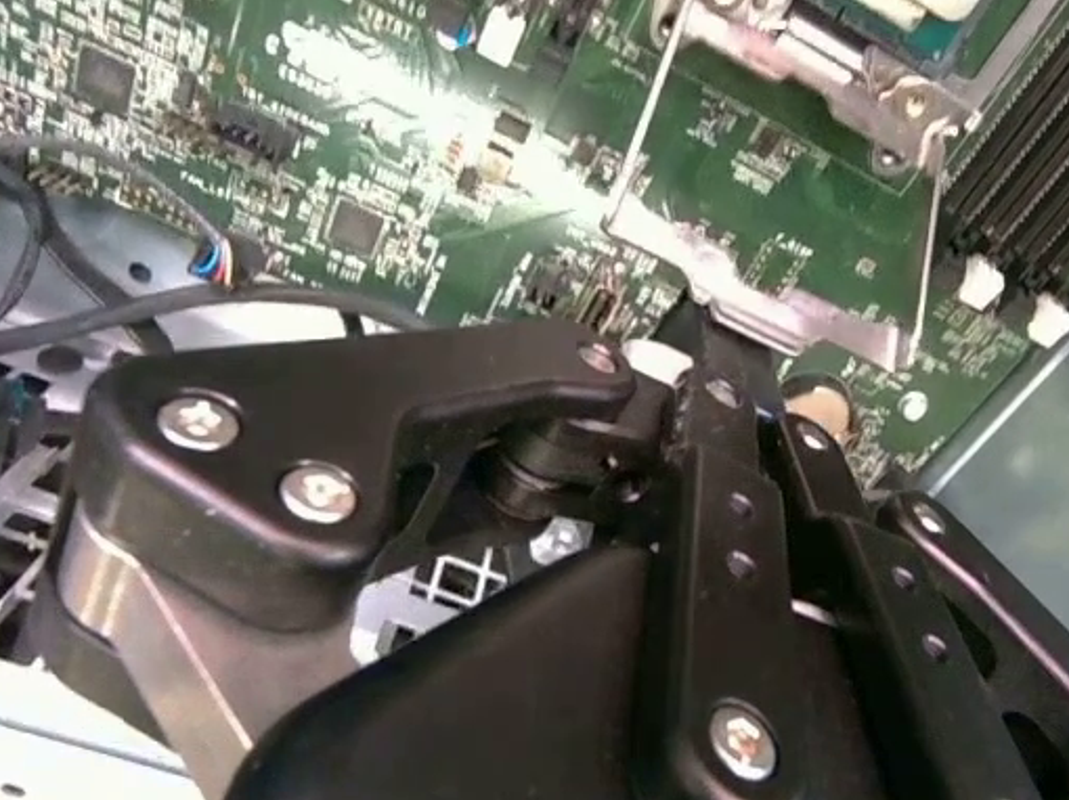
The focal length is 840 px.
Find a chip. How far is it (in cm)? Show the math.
Position in the image: (103, 80)
Edge pixels: (76, 74), (133, 88)
Size in pixels = sqrt((133 - 76)**2 + (88 - 74)**2) = 59 px
Real size ~ 1.2 cm
Depth = focal length * real size / size in pixels = 840 * 1.2 / 59 = 17.1 cm
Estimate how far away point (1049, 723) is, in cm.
9.7
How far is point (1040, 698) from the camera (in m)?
0.10
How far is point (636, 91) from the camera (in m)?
0.18
